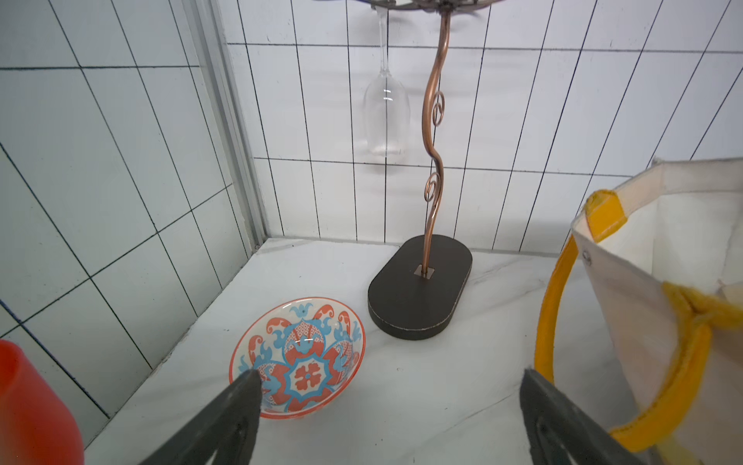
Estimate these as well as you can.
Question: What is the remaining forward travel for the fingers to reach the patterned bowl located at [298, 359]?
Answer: 12.7 cm along the approach axis.

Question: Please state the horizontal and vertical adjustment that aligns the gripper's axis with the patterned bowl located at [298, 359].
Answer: Shift 9.0 cm to the left and 14.7 cm down.

